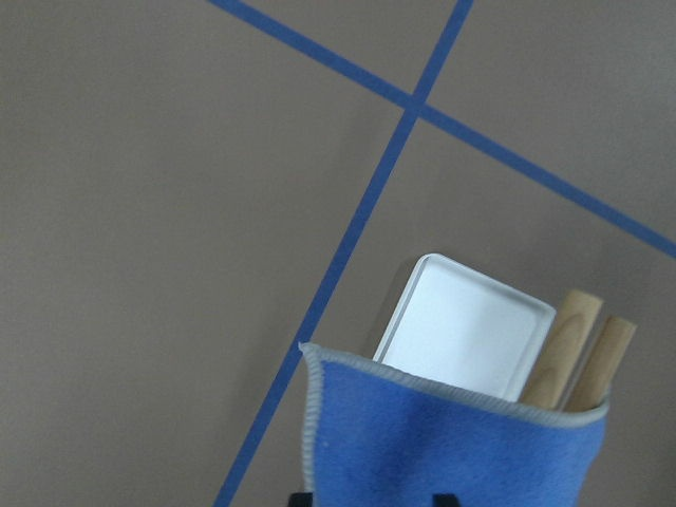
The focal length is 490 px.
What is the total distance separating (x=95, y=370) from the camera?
0.306 meters

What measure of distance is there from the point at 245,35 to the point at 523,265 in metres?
0.238

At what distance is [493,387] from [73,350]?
277 mm

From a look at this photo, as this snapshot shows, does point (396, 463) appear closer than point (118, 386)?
Yes

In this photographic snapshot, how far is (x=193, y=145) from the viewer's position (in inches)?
12.06

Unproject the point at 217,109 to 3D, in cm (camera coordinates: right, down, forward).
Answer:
(-7.6, -9.2, 30.7)

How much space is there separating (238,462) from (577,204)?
29.0 centimetres

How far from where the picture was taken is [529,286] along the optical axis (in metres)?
0.343

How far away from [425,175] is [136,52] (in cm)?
19.6

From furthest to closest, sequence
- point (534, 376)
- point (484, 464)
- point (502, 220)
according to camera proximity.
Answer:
point (502, 220), point (534, 376), point (484, 464)

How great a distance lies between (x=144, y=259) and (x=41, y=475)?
0.150 m

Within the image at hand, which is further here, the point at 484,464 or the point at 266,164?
the point at 266,164

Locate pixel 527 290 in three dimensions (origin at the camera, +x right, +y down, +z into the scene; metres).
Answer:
(0.132, 0.024, 0.343)

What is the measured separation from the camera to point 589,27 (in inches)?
13.29

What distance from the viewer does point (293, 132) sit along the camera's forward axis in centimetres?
31.4

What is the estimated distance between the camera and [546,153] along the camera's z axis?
13.34 inches

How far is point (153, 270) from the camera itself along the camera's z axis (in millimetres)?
308

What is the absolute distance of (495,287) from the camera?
339 millimetres

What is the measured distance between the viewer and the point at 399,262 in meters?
0.329

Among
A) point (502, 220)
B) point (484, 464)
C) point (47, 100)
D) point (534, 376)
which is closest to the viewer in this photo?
point (484, 464)

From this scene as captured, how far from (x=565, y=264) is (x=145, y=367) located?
0.956 ft

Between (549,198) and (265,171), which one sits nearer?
(265,171)

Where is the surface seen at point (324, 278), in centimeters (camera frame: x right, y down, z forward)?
(-0.9, 1.4, 32.3)
